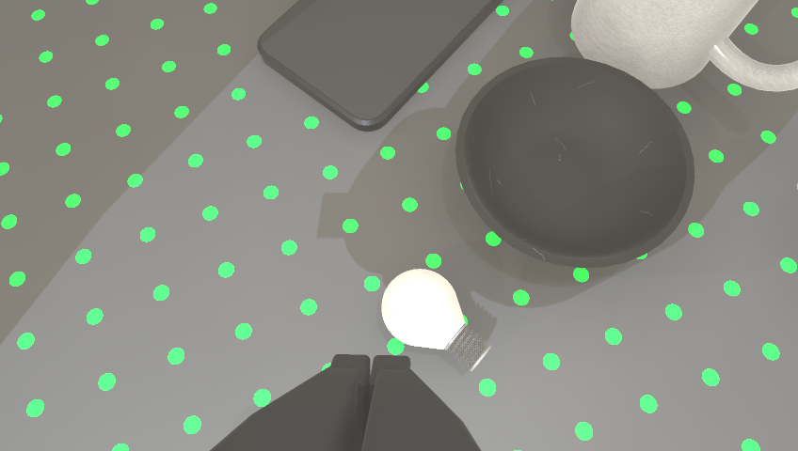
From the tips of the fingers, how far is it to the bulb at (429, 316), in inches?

2.0 inches

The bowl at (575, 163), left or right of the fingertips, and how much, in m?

right 0.076 meters

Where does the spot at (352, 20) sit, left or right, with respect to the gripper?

left

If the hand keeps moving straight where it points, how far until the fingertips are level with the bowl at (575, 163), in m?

0.104 meters

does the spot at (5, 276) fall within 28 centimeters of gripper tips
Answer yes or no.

yes

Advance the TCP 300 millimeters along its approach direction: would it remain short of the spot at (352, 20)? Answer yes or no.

no

